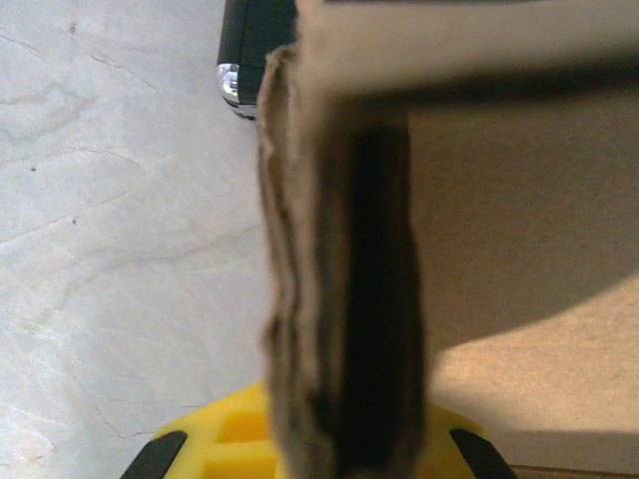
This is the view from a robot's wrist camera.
### In three-dimensional space, how far apart are the point at (62, 380) and the point at (32, 101)?
(1) 1198 millimetres
(2) 358 millimetres
(3) 195 millimetres
(4) 655 millimetres
3

### What's the z-distance of the point at (147, 315) from the camera?
(1) 273 millimetres
(2) 125 millimetres
1

### Calculate the distance from the point at (147, 315) to the point at (55, 192).
(1) 168 millimetres
(2) 43 millimetres
(3) 107 millimetres
(4) 68 millimetres
3

### The point at (140, 340) from the point at (203, 86), distance?
(1) 183 millimetres
(2) 103 millimetres
(3) 33 millimetres
(4) 58 millimetres
1

### Give the depth of the point at (140, 340) relative to the camera.
(1) 273 millimetres
(2) 448 millimetres
1

### What's the depth to the point at (55, 192)?
(1) 136 millimetres
(2) 69 millimetres
(3) 269 millimetres
3

### How far off is the point at (151, 399) from whoever took this picture?
(1) 274 millimetres
(2) 431 millimetres
1

